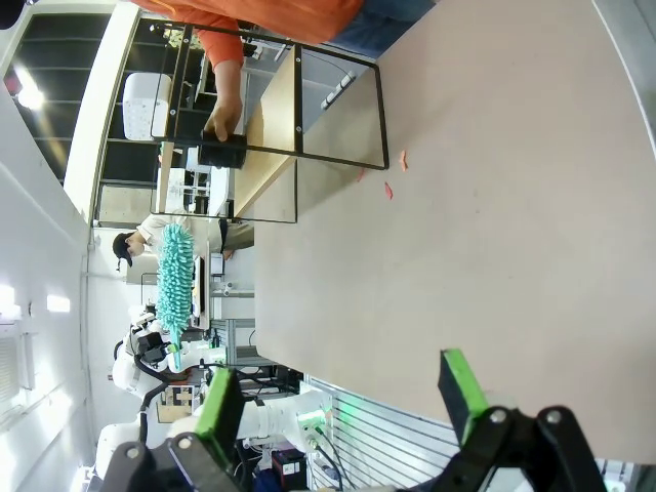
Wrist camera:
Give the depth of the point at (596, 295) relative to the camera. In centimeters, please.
approximately 27.0 centimeters
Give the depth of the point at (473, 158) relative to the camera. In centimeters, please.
approximately 41.6 centimeters
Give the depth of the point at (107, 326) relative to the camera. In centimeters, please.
approximately 520.8 centimeters
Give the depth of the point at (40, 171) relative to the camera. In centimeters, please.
approximately 285.3 centimeters
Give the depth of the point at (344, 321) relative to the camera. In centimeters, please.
approximately 69.0 centimeters
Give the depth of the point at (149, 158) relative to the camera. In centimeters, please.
approximately 548.4 centimeters
